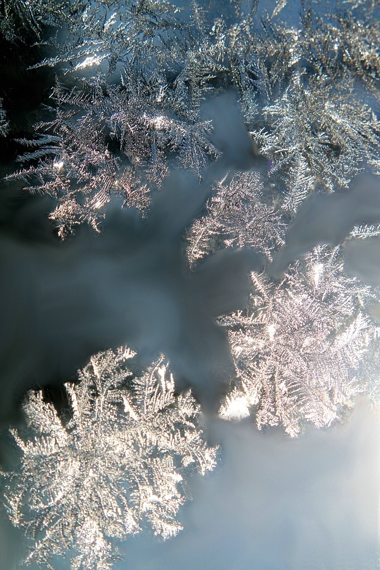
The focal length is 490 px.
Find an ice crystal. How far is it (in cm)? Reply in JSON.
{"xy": [236, 220], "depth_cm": 10.1}
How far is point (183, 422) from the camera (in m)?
0.101
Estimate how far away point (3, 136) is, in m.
0.100
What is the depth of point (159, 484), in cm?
10.1
